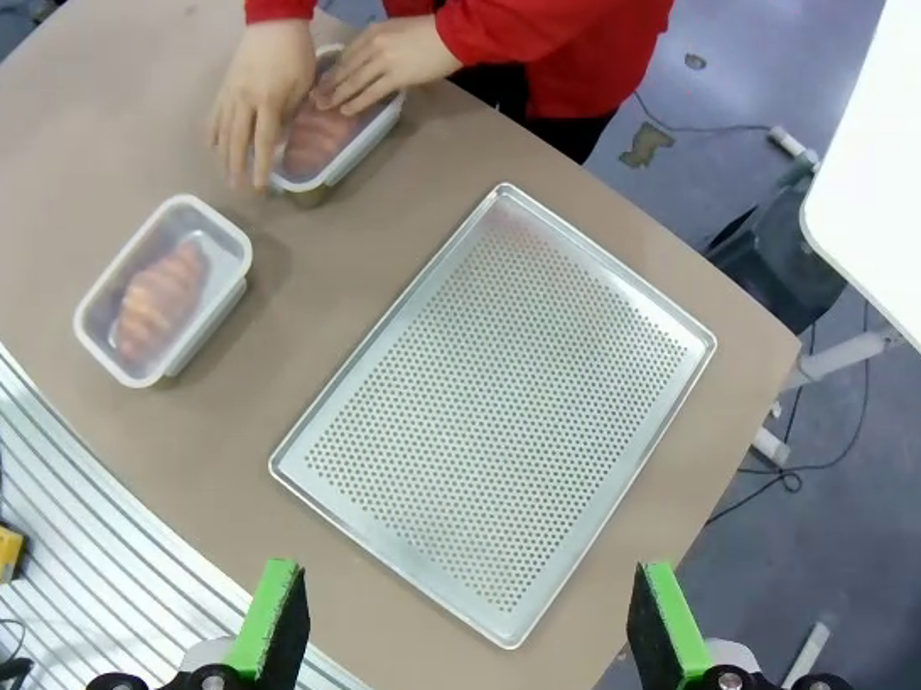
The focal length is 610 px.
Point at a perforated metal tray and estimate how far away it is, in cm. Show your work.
Position in the image: (479, 437)
Edge pixels: (386, 562), (614, 259)
Span in the image = √((614 - 386)² + (562 - 259)²) = 379 px
Real span ≈ 40.7 cm
Distance = focal length × real span / span in the image = 610 × 40.7 / 379 = 65.5 cm
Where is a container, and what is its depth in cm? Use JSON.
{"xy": [172, 285], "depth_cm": 57.9}
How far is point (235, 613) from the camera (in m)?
0.68
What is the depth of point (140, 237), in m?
0.56
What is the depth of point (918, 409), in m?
1.65
